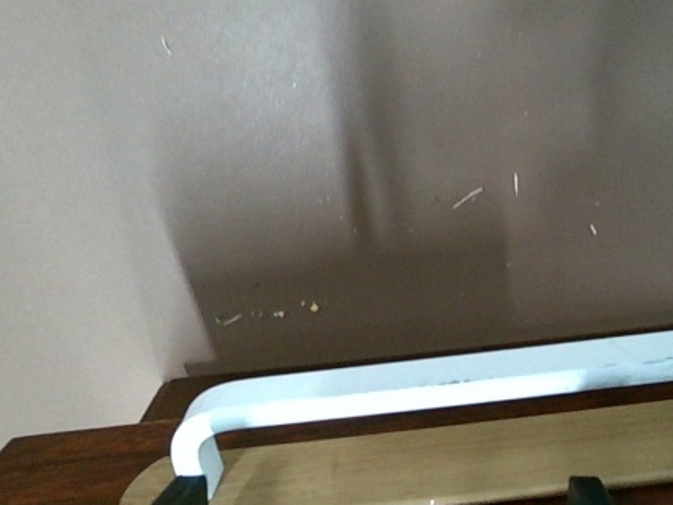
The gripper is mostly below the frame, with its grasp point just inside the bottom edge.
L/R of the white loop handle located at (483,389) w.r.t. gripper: right
